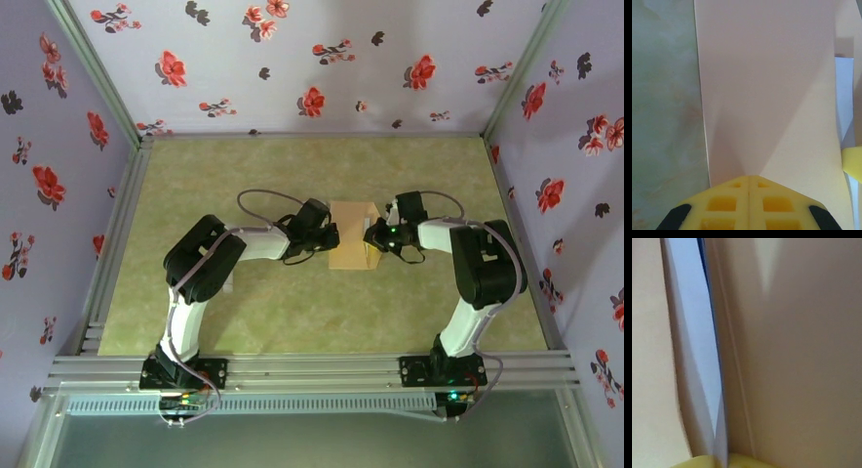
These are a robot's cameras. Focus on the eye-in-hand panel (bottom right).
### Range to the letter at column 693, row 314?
about 8 cm

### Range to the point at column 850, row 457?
about 7 cm

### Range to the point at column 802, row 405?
about 7 cm

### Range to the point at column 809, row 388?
about 7 cm

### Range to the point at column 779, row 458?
about 8 cm

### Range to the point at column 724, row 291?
about 8 cm

